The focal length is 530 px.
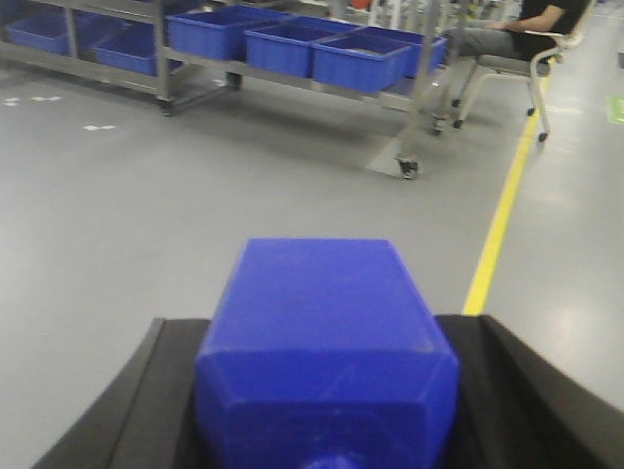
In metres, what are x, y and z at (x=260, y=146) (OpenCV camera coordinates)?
(-0.271, -0.462, 2.748)

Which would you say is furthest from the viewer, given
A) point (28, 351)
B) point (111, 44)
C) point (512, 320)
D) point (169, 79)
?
point (111, 44)

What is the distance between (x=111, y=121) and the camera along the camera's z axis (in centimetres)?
290.2

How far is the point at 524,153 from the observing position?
289.3 cm

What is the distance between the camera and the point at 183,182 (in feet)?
7.724

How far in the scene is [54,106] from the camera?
9.935 feet

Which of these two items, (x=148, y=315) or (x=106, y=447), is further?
(x=148, y=315)

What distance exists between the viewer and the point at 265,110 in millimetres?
3207

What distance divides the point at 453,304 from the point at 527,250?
527mm

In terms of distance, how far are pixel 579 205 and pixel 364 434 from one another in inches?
104.34

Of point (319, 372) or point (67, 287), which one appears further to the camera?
point (67, 287)

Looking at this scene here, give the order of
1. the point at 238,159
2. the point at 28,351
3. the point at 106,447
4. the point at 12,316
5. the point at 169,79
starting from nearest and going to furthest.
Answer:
the point at 106,447 < the point at 28,351 < the point at 12,316 < the point at 238,159 < the point at 169,79

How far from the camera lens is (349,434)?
7.6 cm

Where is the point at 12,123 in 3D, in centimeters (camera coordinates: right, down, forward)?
(-155.4, -57.7, 276.9)

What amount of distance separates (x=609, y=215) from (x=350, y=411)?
263.1 centimetres

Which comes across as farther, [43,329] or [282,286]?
[43,329]

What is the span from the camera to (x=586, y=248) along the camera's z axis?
2.101m

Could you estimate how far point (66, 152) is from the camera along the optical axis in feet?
8.282

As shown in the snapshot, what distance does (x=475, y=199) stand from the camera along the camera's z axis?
7.867 ft

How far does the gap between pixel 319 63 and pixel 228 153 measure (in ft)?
2.085

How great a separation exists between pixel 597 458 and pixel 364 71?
2416 mm

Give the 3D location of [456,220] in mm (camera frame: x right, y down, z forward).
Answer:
(607, -62, 2226)

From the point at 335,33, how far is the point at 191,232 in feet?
4.795
